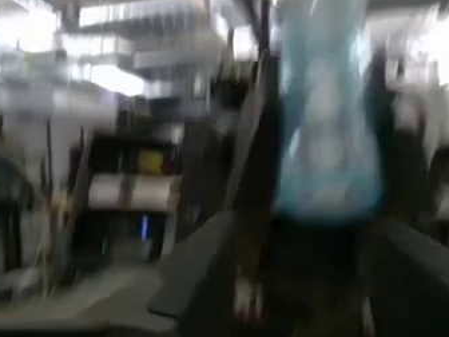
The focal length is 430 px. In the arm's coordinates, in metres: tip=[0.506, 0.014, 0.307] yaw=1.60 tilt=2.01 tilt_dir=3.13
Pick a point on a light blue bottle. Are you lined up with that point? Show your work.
Light blue bottle: pixel (329, 183)
Spot straight below the gripper: (302, 231)
Offset right in the picture ~ 0.008 m
Offset up in the picture ~ -0.005 m (measured parallel to the ground, though from here the point appears above the landing spot)
Picture right, in the arm's axes = (cos(yaw), sin(yaw)) = (cos(1.60), sin(1.60)) = (-0.029, 1.000)
Picture up, in the arm's axes = (-sin(yaw), cos(yaw)) = (-1.000, -0.029)
Move = offset right * picture right + offset up * picture up = 0.008 * (-0.029, 1.000) + (-0.005) * (-1.000, -0.029) = (0.005, 0.008) m
New position = tip + move = (0.506, 0.014) + (0.005, 0.008) = (0.511, 0.022) m
Distance to move = sqrt(0.005**2 + 0.008**2) = 0.009 m
Lined up (within 0.02 m)? 0.009 < 0.02, so yes
